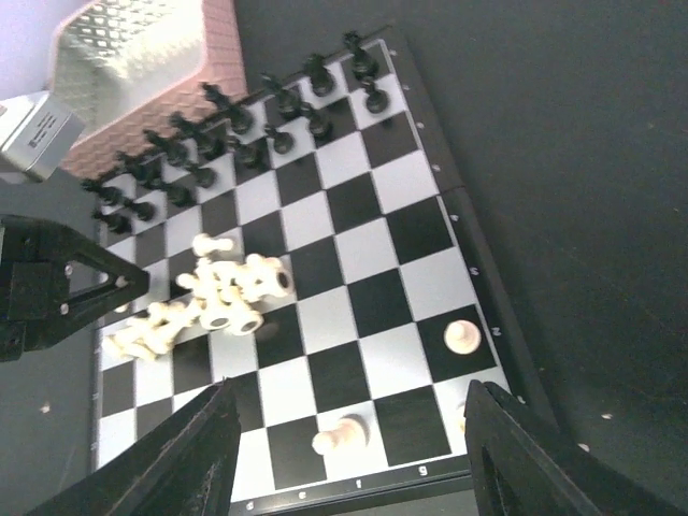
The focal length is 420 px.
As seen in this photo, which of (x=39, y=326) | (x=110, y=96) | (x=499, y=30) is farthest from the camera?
(x=110, y=96)

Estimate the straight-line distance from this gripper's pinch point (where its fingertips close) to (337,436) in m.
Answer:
0.10

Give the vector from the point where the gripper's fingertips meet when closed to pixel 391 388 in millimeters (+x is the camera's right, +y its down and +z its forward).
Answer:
(23, 31, 113)

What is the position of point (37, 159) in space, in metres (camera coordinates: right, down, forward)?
(-0.150, -0.049, 0.206)

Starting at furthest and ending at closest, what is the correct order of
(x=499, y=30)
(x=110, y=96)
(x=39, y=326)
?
(x=110, y=96)
(x=499, y=30)
(x=39, y=326)

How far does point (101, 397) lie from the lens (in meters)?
0.28

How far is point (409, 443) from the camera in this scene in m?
0.20

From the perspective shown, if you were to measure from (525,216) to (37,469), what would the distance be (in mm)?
378

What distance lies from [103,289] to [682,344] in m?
0.31

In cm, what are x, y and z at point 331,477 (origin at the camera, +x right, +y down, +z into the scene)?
(-0.4, 10.8, 20.6)

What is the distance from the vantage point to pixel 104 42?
17.04 inches

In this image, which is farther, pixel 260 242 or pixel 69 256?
pixel 260 242

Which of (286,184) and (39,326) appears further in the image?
(286,184)

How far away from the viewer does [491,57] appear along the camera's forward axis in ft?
0.86

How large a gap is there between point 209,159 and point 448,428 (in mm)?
244

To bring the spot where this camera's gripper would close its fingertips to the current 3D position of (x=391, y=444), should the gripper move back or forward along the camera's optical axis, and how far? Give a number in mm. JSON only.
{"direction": "forward", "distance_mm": 105}

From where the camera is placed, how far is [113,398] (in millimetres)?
278

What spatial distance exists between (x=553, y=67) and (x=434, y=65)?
2.86 inches

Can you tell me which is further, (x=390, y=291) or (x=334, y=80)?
(x=334, y=80)

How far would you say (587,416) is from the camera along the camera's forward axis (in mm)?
187

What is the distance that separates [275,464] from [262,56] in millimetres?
309

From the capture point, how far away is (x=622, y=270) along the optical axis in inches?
7.84

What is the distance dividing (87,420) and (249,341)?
0.449ft

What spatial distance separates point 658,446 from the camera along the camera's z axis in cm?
17.4

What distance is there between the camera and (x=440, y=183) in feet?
0.77

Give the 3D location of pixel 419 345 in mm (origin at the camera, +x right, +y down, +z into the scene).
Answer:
(40, 43, 210)

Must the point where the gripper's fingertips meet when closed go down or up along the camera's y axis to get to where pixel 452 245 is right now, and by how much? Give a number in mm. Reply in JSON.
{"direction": "up", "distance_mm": 40}
